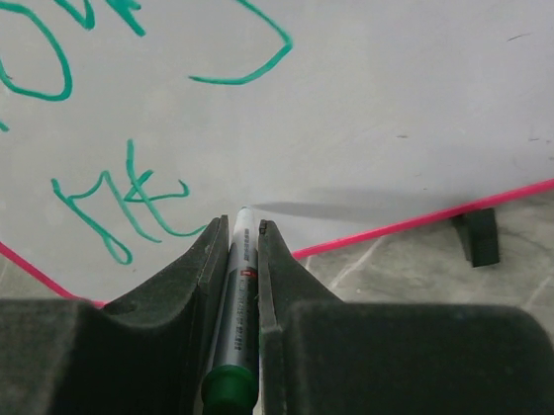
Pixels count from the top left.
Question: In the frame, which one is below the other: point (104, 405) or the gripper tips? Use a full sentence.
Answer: In the frame, point (104, 405) is below the gripper tips.

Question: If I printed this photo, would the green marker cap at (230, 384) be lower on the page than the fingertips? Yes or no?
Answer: Yes.

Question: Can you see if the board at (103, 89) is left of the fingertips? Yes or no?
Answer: Yes

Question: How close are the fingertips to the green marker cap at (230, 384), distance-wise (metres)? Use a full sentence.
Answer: Distance from the claw tips to the green marker cap at (230, 384) is estimated at 0.075 m.

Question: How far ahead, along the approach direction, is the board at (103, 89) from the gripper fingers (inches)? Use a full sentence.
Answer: The board at (103, 89) lies ahead of the gripper tips, along the gripper axis, by 1.9 in.

